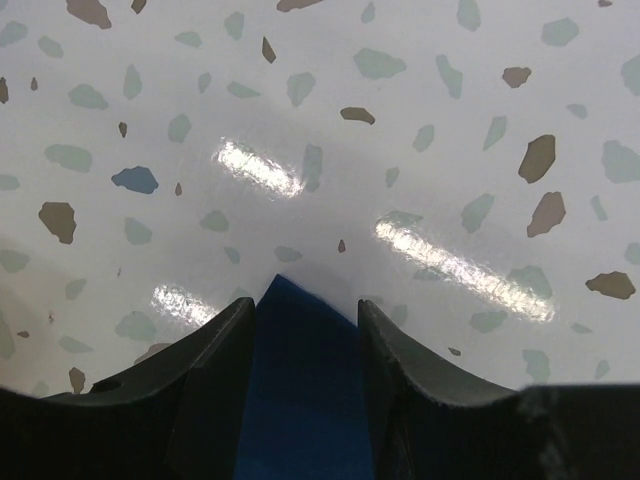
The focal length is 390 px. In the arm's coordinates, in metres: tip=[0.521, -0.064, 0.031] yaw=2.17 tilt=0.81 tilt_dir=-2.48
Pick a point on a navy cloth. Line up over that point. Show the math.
Navy cloth: pixel (305, 432)
Where the gripper would land: (308, 300)
Gap right in the image: about -0.002 m
Gap up in the image: about -0.059 m
Image right, in the arm's axes = (cos(yaw), sin(yaw)) = (cos(2.17), sin(2.17)) = (-0.564, 0.826)
Image up, in the arm's axes = (-sin(yaw), cos(yaw)) = (-0.826, -0.564)
Move = gap right * image right + gap up * image up = -0.002 * (-0.564, 0.826) + (-0.059) * (-0.826, -0.564) = (0.050, 0.032) m
Goal = tip + move = (0.521, -0.064) + (0.050, 0.032) = (0.571, -0.032) m
Length of the move = sqrt(0.050^2 + 0.032^2) = 0.059 m
Already lined up (within 0.02 m)? 0.059 >= 0.02, so no
